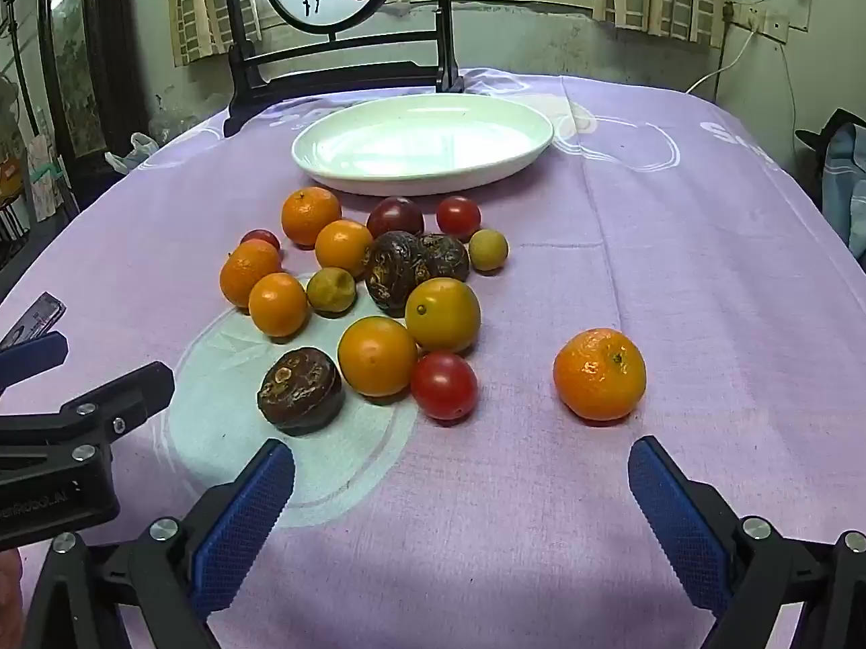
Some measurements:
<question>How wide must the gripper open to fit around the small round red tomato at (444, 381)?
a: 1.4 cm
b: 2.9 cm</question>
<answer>b</answer>
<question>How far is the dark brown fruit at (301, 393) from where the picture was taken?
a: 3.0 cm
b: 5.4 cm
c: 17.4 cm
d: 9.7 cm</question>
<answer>c</answer>
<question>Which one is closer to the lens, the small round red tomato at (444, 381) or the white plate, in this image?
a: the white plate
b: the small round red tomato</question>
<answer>b</answer>
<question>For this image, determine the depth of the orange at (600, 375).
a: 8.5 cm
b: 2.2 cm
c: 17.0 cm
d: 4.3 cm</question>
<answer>c</answer>
